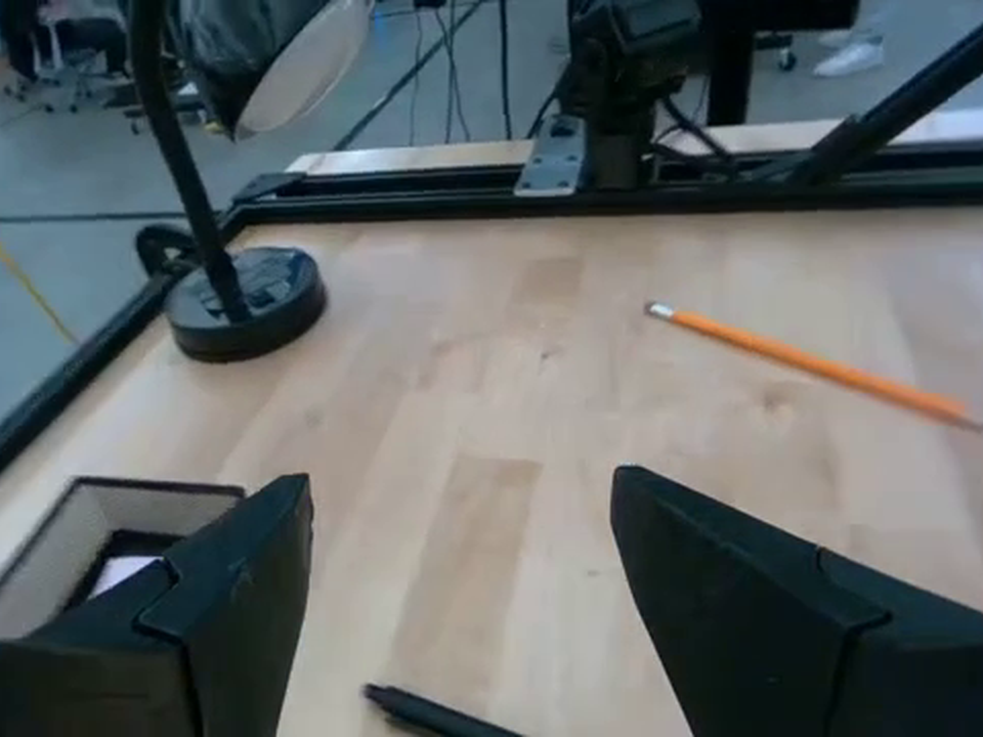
Which direction and how far sideways to align the fingertips with the orange pencil at (x=926, y=402)? [cm] A rough figure will do.
right 26 cm
How far ahead of your fingertips is the orange pencil at (x=926, y=402), counting only the way the gripper faces? [cm] A rough figure will do.
about 22 cm
The black pen: still ahead of the fingertips after they advance 20 cm in the direction they face? (Y/N)
N
sideways and vertical correction to aim the gripper at the black pen? [cm] A rough figure will do.
left 1 cm and down 16 cm
